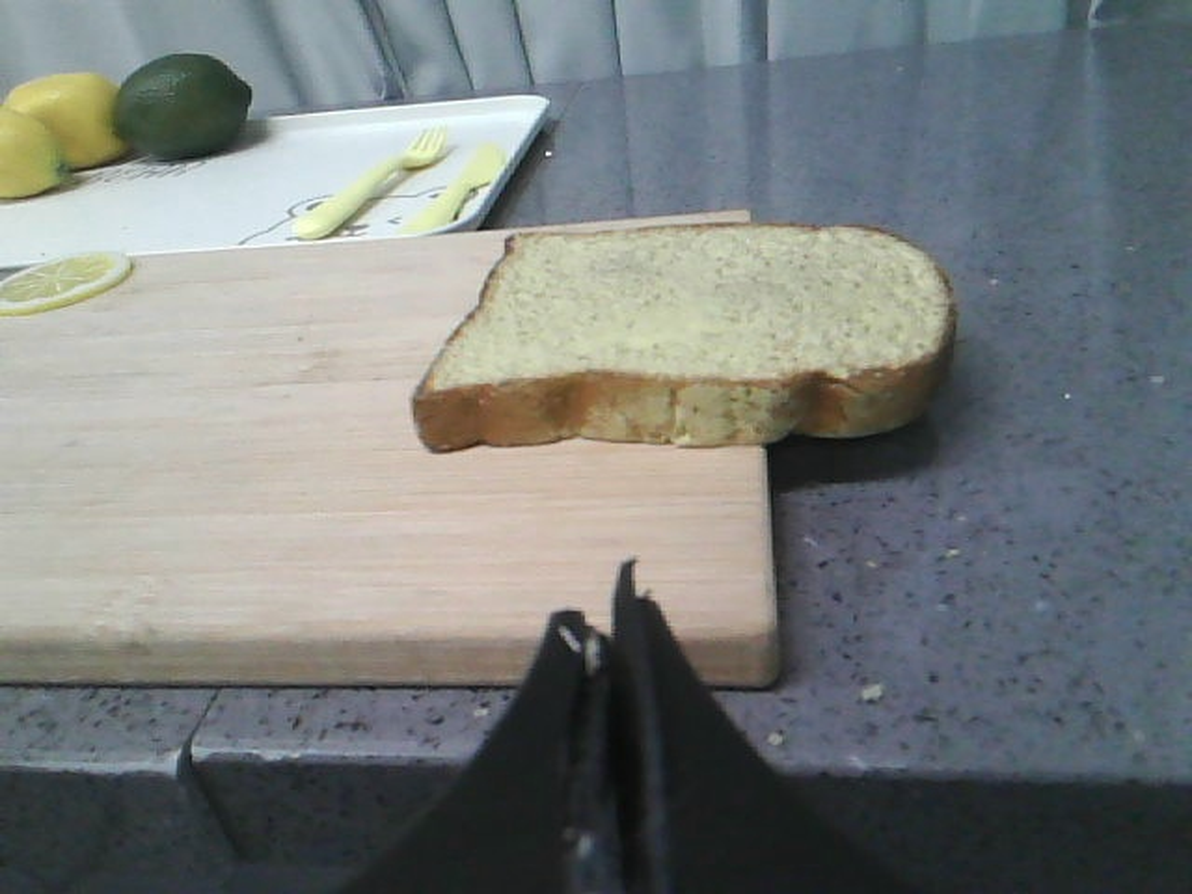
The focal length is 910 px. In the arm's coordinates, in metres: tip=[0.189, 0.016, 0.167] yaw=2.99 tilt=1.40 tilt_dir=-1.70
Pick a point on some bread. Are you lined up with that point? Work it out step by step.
Bread: pixel (693, 334)
Where the gripper would land if it went straight down: below the image
Offset right in the image ≈ 0.022 m
Offset up in the image ≈ 0.149 m
Image right, in the arm's axes = (cos(yaw), sin(yaw)) = (cos(2.99), sin(2.99)) = (-0.989, 0.151)
Image up, in the arm's axes = (-sin(yaw), cos(yaw)) = (-0.151, -0.989)
Move = offset right × image right + offset up × image up = 0.022 × (-0.989, 0.151) + 0.149 × (-0.151, -0.989) = (-0.044, -0.144) m
Target = tip + move = (0.189, 0.016) + (-0.044, -0.144) = (0.145, -0.128) m
Distance to move = √((-0.044)² + (-0.144)²) = 0.151 m
Lined up (within 0.02 m)? 0.151 ≥ 0.02, so no
